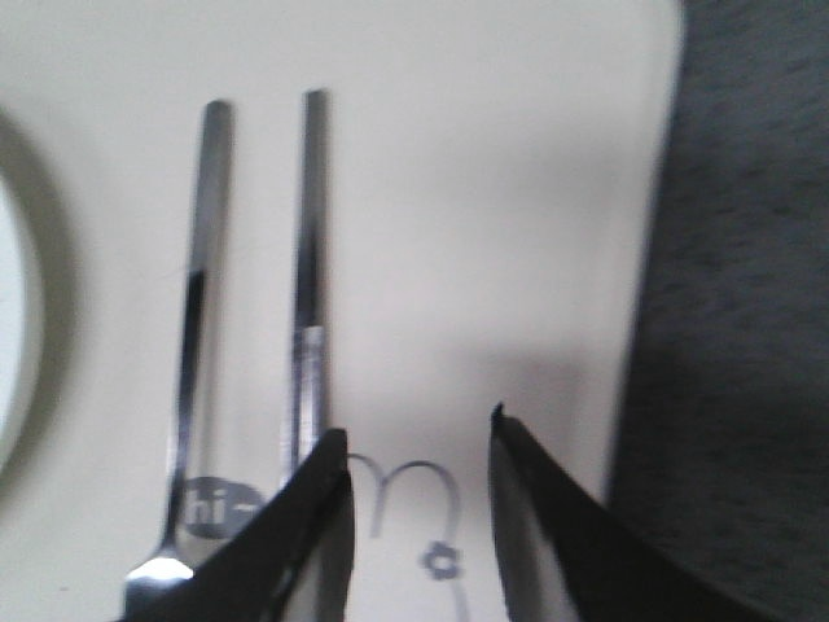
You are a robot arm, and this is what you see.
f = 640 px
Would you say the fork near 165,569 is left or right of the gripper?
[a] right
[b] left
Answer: b
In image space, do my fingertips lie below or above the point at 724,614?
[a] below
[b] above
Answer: b
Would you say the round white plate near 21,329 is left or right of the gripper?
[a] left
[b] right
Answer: a
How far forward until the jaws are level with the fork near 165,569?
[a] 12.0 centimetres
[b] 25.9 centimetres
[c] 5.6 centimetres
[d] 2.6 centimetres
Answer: c
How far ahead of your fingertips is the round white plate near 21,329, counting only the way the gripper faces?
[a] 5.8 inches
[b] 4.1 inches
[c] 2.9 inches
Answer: c
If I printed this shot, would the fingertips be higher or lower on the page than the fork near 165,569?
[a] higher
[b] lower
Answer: a
